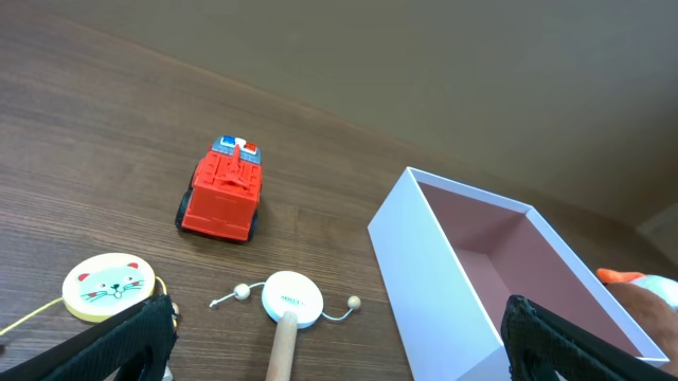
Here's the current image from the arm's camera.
1. How far is the red truck displaced sideways from the gripper fingers?
left by 8.6 cm
2. Along the gripper's pointing direction, how far is the fingertip plane from the red truck?
14.9 cm
